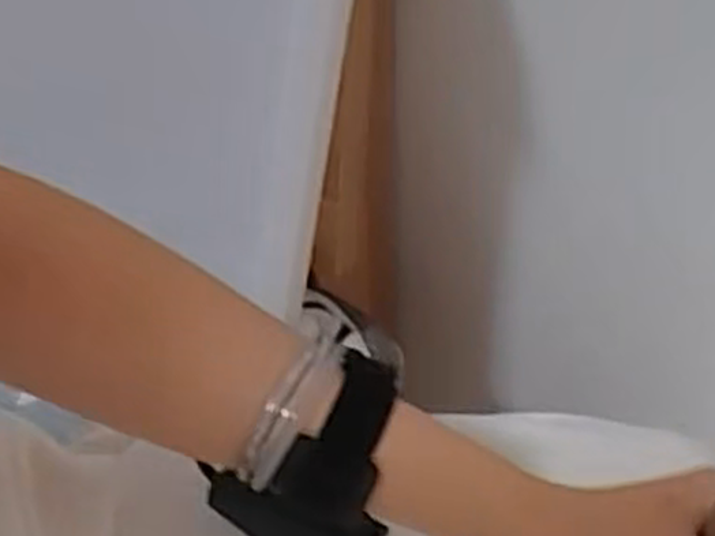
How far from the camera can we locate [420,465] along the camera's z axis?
15.02 inches

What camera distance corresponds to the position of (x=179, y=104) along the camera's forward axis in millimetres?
625

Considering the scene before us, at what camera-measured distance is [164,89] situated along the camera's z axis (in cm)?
63.4

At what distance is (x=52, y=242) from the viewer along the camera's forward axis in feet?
1.21

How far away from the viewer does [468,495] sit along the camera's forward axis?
0.38 meters

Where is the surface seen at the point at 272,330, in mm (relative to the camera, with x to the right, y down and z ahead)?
(-29, 24, 381)

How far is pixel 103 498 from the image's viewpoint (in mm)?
464

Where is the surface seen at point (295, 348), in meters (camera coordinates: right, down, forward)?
(-0.021, 0.030, 0.378)

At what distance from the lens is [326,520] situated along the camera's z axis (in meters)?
0.40

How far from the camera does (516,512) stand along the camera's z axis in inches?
14.84

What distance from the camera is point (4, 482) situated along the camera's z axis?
457 millimetres

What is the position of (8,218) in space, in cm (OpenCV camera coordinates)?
(-11.0, -1.4, 36.3)
